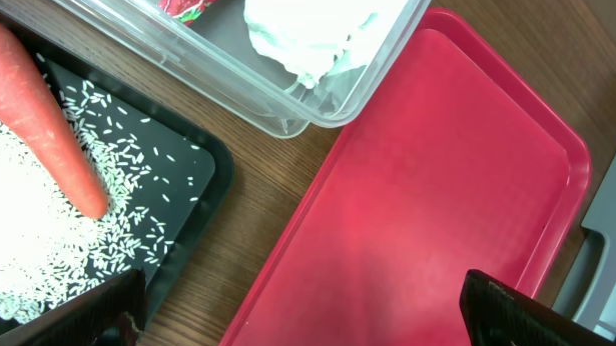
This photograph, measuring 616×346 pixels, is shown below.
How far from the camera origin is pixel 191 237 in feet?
0.813

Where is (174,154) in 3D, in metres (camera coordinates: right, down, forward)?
(-0.100, -0.014, 0.242)

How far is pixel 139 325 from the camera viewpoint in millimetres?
93

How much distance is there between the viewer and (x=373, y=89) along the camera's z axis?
7.02 inches

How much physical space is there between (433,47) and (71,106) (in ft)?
1.000

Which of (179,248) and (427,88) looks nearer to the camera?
(179,248)

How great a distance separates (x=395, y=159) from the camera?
0.305 m

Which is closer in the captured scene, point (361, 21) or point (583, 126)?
point (361, 21)

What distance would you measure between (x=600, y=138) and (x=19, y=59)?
0.575m

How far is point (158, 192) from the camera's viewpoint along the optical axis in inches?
9.47

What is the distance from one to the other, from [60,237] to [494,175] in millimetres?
394

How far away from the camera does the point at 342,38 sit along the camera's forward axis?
224mm

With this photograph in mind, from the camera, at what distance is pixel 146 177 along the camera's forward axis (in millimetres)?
237

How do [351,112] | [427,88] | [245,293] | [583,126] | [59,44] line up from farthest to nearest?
[583,126]
[427,88]
[245,293]
[59,44]
[351,112]

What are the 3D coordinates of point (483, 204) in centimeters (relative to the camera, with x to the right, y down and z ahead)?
(18.6, 3.4, 34.5)

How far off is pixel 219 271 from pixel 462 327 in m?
0.267

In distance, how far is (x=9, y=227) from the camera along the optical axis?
0.212 meters

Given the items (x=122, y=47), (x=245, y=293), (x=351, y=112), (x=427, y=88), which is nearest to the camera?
(x=351, y=112)

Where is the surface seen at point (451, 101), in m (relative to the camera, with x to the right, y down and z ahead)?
(0.142, -0.071, 0.321)

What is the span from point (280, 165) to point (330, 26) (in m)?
0.113

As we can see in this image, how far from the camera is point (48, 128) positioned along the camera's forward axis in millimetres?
194

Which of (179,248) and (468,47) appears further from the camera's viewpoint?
(468,47)

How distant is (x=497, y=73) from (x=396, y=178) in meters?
0.155
